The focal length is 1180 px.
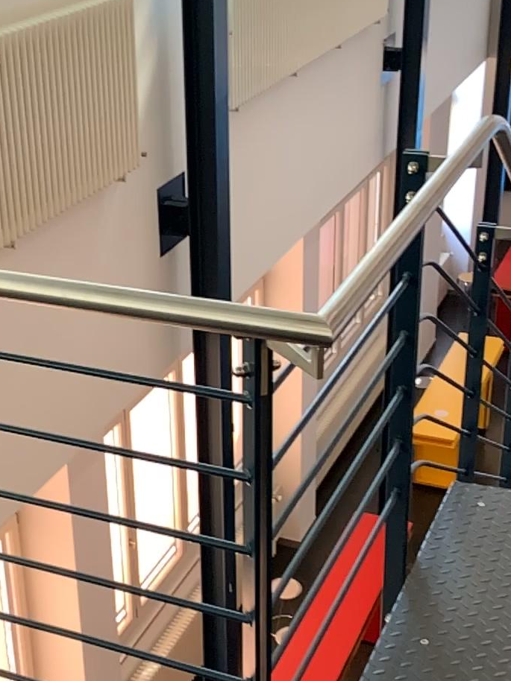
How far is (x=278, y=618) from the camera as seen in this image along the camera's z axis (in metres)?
2.04

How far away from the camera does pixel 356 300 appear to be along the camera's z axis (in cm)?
168

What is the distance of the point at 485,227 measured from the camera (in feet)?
11.3

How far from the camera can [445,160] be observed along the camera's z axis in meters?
2.35

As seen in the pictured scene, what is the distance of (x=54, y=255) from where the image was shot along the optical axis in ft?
15.3

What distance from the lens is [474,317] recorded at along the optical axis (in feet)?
11.4

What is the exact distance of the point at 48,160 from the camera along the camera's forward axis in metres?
4.56

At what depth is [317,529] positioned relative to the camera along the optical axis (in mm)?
2104

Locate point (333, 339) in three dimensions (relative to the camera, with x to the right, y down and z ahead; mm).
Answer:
(109, -1, 1649)

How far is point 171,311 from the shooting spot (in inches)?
63.2
